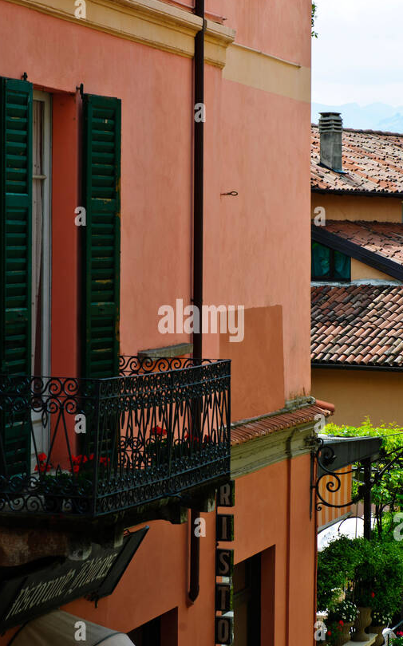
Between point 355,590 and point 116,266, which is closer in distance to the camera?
point 116,266

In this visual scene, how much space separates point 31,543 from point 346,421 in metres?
19.6

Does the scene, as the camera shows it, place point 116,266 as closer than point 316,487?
Yes

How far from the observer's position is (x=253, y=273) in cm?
1195

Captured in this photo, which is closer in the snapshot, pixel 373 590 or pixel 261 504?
pixel 261 504

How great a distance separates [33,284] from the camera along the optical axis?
325 inches

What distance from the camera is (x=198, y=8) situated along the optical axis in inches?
403

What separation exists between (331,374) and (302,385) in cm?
1342

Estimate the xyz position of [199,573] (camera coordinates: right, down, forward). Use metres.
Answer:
(-0.02, 2.01, 10.54)

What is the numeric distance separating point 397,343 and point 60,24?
1861cm

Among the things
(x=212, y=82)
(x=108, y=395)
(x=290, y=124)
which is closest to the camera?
(x=108, y=395)

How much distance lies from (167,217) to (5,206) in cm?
252

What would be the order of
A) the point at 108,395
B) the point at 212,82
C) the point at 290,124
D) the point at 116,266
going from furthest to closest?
1. the point at 290,124
2. the point at 212,82
3. the point at 116,266
4. the point at 108,395

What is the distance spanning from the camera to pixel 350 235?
30644 mm

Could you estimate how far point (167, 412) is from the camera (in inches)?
325

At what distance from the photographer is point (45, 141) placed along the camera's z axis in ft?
27.8

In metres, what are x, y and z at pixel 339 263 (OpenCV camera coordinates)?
(3.00, -1.29, 28.76)

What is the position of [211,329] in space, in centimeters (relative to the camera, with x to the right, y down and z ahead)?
(8, 6, 1075)

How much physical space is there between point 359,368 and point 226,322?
1514 cm

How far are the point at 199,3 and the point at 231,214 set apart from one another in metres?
1.95

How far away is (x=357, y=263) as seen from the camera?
28514mm

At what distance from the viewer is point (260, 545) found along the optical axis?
11951 mm

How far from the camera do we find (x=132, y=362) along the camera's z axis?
30.7ft
